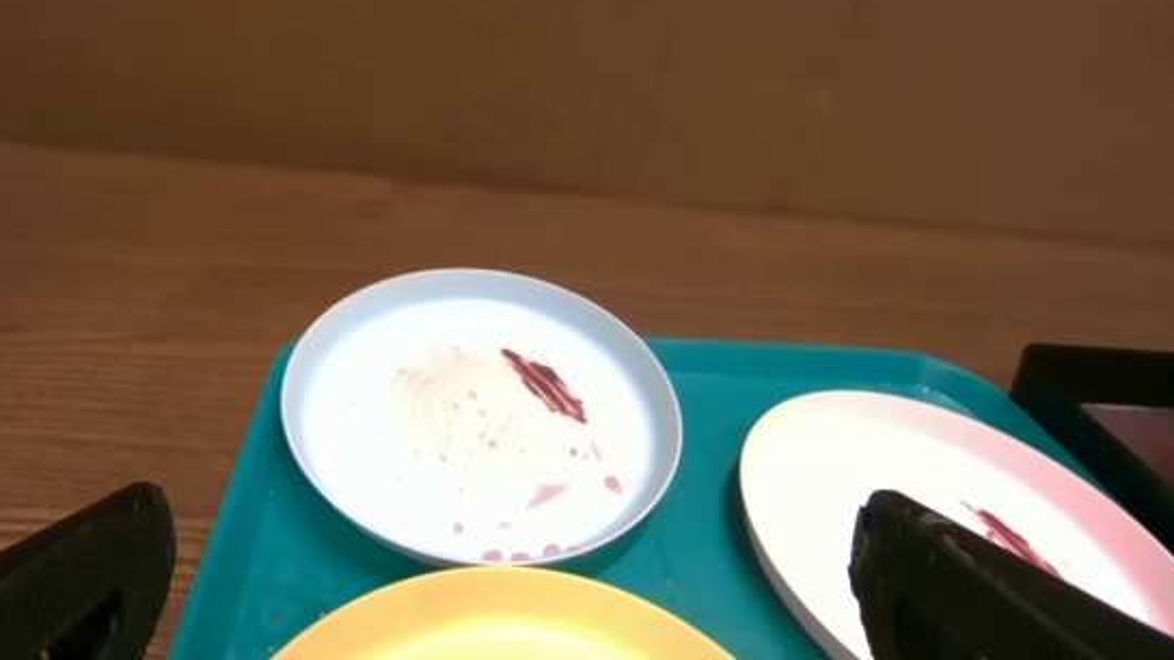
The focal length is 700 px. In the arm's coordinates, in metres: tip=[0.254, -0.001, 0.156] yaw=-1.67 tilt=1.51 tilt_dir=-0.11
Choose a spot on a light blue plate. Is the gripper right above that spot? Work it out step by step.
Light blue plate: pixel (478, 413)
Going straight down, the gripper lands: below the image
Error right in the image ≈ 0.003 m
Error up in the image ≈ 0.192 m
Image right, in the arm's axes = (cos(yaw), sin(yaw)) = (cos(-1.67), sin(-1.67)) = (-0.099, -0.995)
Image up, in the arm's axes = (-sin(yaw), cos(yaw)) = (0.995, -0.099)
Move = error right · image right + error up · image up = 0.003 · (-0.099, -0.995) + 0.192 · (0.995, -0.099) = (0.191, -0.022) m
New position = tip + move = (0.254, -0.001) + (0.191, -0.022) = (0.445, -0.023) m
Distance to move = √(0.191² + (-0.022)²) = 0.192 m
Lined up (within 0.02 m)? 0.192 ≥ 0.02, so no
